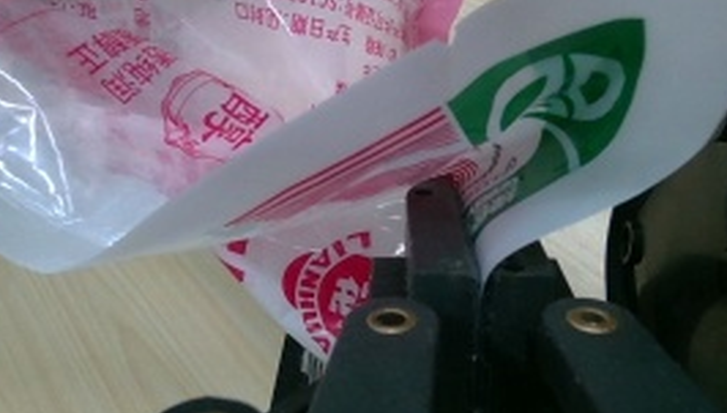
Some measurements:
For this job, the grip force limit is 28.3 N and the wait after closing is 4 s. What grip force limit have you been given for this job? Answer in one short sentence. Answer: The grip force limit is 28.3 N.
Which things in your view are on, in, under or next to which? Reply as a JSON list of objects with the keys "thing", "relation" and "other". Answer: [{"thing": "plastic packet", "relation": "between", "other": "black gripper jaws"}, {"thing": "green leaf-shaped logo", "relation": "on", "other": "plastic packet"}, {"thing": "pale wood-grain surface", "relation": "under", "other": "plastic packet"}]
how far is it the spot at <353, 370> to the green logo @ <567, 94>
In cm, please. Round it. Just the number. Answer: 4
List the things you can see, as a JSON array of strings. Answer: ["pink-and-white plastic packet", "green leaf-shaped logo", "pink printed text", "round red logo", "black gripper jaws", "pale wood-grain surface"]
What is the direct line distance between the spot at <575, 362> and the spot at <446, 211> in cm? Round it. Just the number. Answer: 3
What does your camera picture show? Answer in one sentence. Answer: Black gripper jaws are holding the edge of a pink-and-white plastic packet with a green leaf-shaped logo, above a pale wood-grain surface.
